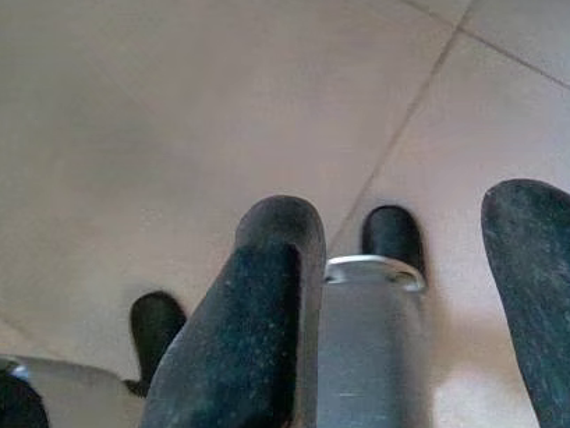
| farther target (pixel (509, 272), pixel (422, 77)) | Pixel (422, 77). |
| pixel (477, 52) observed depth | 58 centimeters. |
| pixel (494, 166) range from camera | 59 centimeters. |
